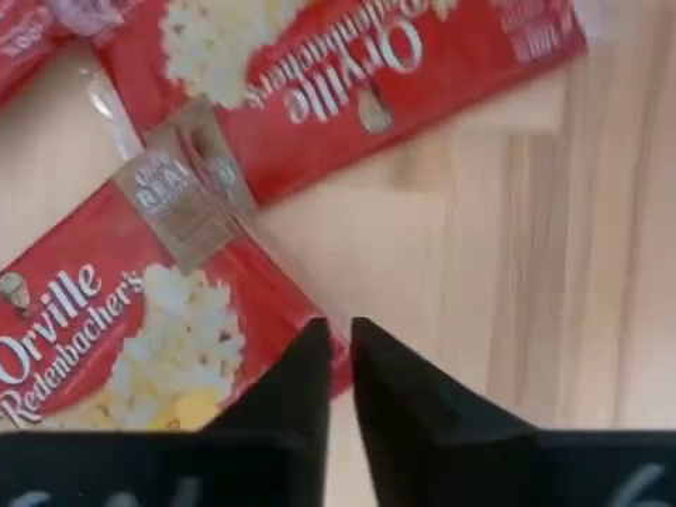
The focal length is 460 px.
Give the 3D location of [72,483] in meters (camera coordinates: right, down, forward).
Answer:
(-0.021, 0.018, 0.033)

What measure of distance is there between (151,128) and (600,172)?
0.166m

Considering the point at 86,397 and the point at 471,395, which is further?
the point at 86,397

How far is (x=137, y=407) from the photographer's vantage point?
0.155 m

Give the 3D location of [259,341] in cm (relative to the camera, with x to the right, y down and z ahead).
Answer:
(-2.8, 3.1, 15.9)

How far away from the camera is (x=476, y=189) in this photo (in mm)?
175

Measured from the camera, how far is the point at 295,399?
0.066m

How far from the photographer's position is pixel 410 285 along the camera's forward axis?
6.80 inches

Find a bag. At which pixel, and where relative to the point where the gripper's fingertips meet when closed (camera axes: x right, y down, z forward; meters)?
(107, 351), offset (-0.082, 0.015, 0.044)

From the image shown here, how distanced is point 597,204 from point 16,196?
0.719 ft

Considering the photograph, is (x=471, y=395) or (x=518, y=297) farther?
(x=518, y=297)

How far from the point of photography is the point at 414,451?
63mm

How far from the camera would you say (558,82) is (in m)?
0.176

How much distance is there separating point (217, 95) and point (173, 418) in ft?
0.379

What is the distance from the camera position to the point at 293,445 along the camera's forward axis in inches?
1.34

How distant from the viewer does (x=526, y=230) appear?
0.176m

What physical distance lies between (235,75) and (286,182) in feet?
0.136
